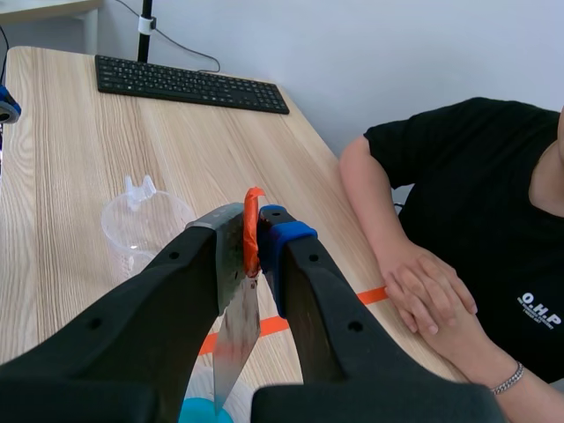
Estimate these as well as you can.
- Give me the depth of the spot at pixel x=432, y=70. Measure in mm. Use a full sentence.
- The camera is separated from the spot at pixel x=432, y=70 by 801 mm.
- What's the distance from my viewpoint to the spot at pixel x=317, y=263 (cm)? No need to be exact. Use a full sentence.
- The estimated depth of the spot at pixel x=317, y=263 from the camera is 9 cm.
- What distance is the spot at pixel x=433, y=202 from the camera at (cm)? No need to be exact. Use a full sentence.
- The spot at pixel x=433, y=202 sits 60 cm from the camera.
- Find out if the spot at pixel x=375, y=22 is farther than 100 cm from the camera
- No
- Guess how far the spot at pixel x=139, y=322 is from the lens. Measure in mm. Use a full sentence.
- The camera sees the spot at pixel x=139, y=322 at a depth of 68 mm.
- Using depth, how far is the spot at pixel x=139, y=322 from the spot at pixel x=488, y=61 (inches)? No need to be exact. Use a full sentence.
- Measured point to point, the spot at pixel x=139, y=322 and the spot at pixel x=488, y=61 are 36 in apart.
